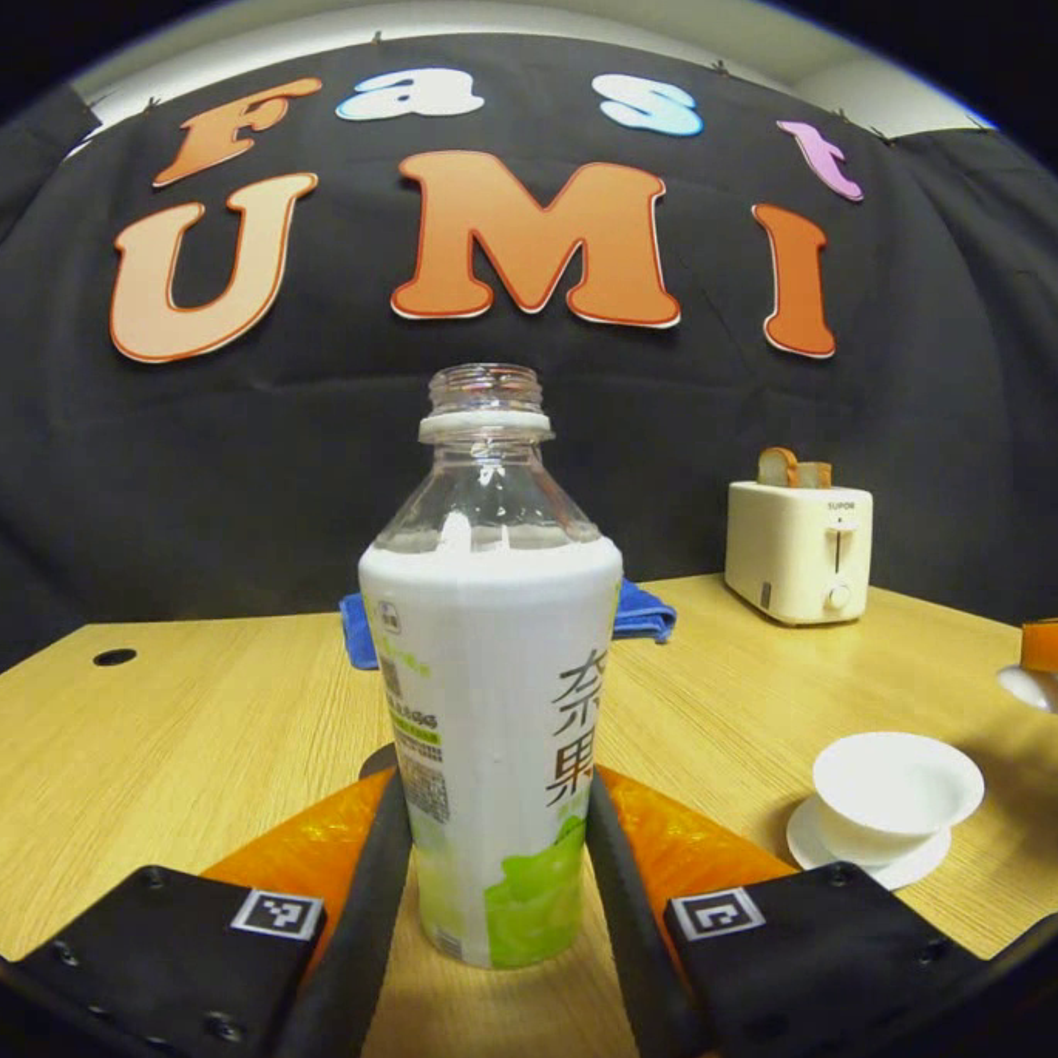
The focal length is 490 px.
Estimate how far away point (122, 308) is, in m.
0.415
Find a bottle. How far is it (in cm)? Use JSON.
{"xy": [490, 570], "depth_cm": 8.7}
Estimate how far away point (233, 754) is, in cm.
26.4
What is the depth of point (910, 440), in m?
0.614
